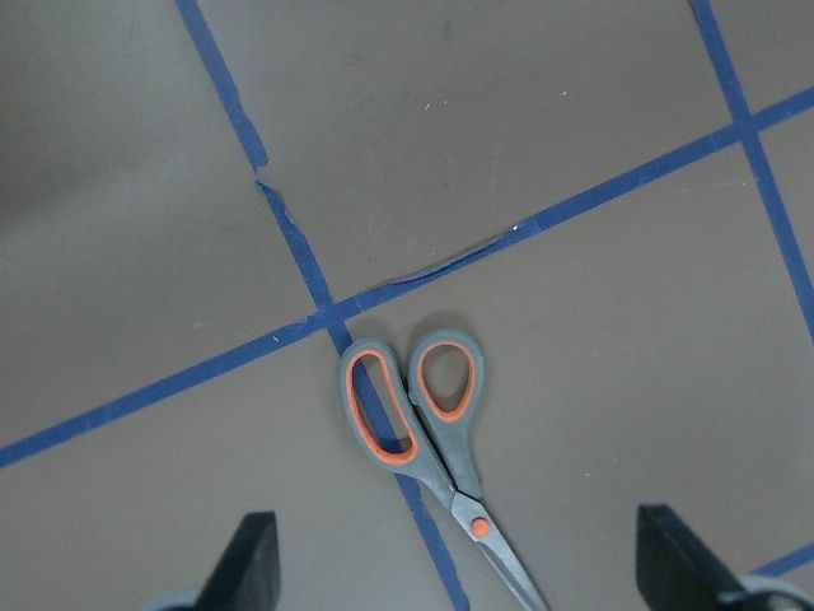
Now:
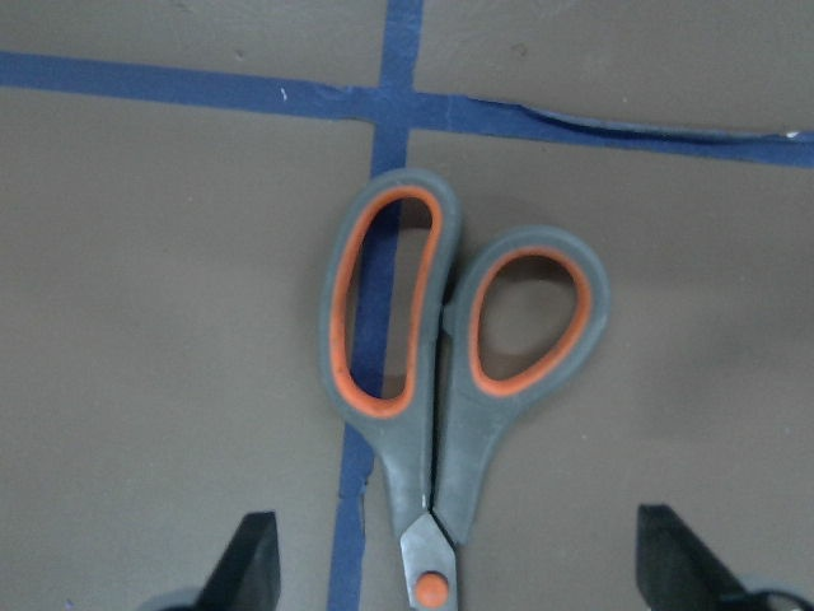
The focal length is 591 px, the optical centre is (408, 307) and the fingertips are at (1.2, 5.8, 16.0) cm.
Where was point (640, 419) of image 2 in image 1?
[527, 389]
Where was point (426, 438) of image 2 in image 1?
[435, 458]
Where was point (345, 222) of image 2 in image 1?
[340, 383]
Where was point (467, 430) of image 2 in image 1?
[451, 443]
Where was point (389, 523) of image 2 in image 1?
[441, 508]
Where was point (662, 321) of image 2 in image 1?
[509, 341]
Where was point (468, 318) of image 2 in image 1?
[422, 393]
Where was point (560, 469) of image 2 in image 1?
[505, 433]
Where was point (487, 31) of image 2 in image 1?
[354, 258]
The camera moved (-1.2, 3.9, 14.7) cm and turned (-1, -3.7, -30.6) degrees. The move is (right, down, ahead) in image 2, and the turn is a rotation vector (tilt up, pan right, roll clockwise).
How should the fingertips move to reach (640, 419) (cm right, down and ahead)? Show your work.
Same point in image 1: (527, 389)
Lens distortion: small
With the camera's turn undone = (527, 389) rotated by (1, 3.7, 30.6) degrees = (508, 439)
Shift in x = 508 − 640 = -132 px
Pixels from centre = 508 − 408 = 100 px
Depth = (focal length × move right − pixels from centre × move ahead) / shift = (591 × (-1.2) − 100 × 14.7) / (-132) = (-709.2 − 1470) / (-132) = -2179.2 / (-132) = 16.5 cm
Right of the camera = (x − centre x) × depth / focal length = (640 − 408) × 16.5 / 591 = 6.5 cm
Down from the camera = (y − centre y) × depth / focal length = (419 − 307) × 16.5 / 591 = 3.1 cm
From the fingertips = (right, down, depth) − fingertips = (6.5, 3.1, 16.5) − (1.2, 5.8, 16.0) = (5.3, -2.7, 0.5) cm
Between the fingers? no
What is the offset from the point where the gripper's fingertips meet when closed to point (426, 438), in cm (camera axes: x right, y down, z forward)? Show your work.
Same point in image 1: (435, 458)
Lens distortion: small
With the camera's turn undone = (435, 458) rotated by (1, 3.7, 30.6) degrees = (394, 450)
Shift in x = 394 − 426 = -32 px
Pixels from centre = 394 − 408 = -14 px
Depth = (focal length × move right − pixels from centre × move ahead) / shift = (591 × (-1.2) − (-14) × 14.7) / (-32) = (-709.2 − (-205.8)) / (-32) = -503.4 / (-32) = 15.7 cm
Right of the camera = (x − centre x) × depth / focal length = (426 − 408) × 15.7 / 591 = 0.5 cm
Down from the camera = (y − centre y) × depth / focal length = (438 − 307) × 15.7 / 591 = 3.5 cm
From the fingertips = (right, down, depth) − fingertips = (0.5, 3.5, 15.7) − (1.2, 5.8, 16.0) = (-0.7, -2.3, -0.3) cm
Between the fingers? no
